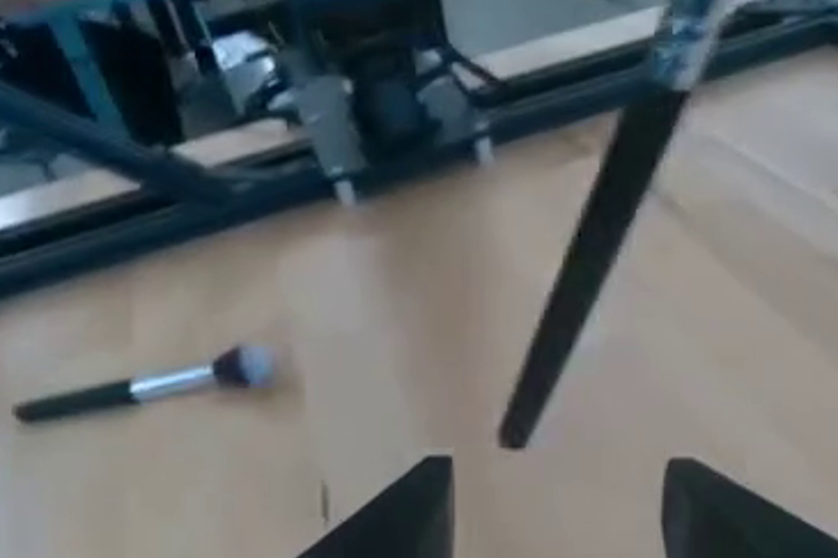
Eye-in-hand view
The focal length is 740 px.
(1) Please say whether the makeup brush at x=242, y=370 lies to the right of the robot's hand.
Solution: No
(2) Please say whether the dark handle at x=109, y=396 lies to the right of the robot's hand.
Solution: No
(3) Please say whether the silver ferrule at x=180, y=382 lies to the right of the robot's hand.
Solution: No
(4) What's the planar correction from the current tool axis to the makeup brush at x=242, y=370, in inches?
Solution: 5.7 in to the left, 3.0 in down
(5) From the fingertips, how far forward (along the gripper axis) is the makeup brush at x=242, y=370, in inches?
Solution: 11.0 in
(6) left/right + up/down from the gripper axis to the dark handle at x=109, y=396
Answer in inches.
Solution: 8.6 in to the left, 3.6 in down
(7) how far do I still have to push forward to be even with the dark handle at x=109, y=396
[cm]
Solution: 27.9 cm
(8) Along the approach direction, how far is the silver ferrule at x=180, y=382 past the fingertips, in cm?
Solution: 28.5 cm
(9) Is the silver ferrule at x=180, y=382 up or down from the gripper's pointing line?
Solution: Down
